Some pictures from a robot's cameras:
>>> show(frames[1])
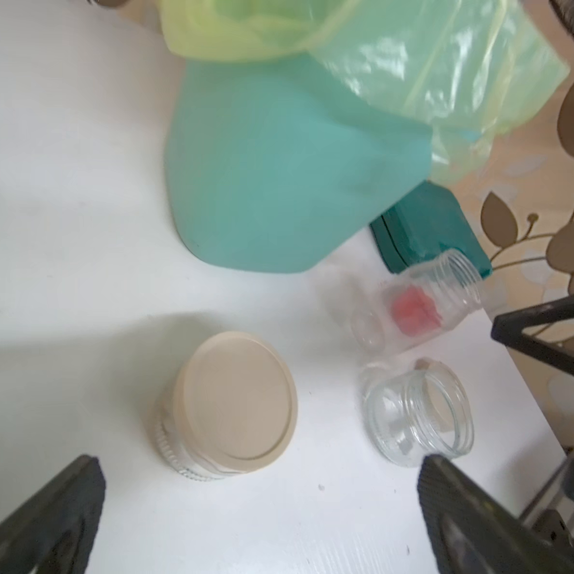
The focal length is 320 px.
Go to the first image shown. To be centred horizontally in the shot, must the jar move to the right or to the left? left
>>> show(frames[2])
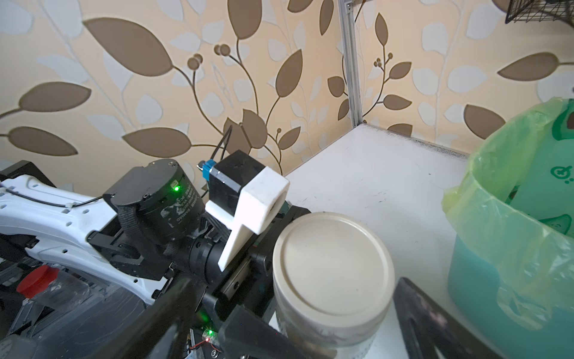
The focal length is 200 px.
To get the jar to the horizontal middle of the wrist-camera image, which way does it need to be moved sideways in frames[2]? right
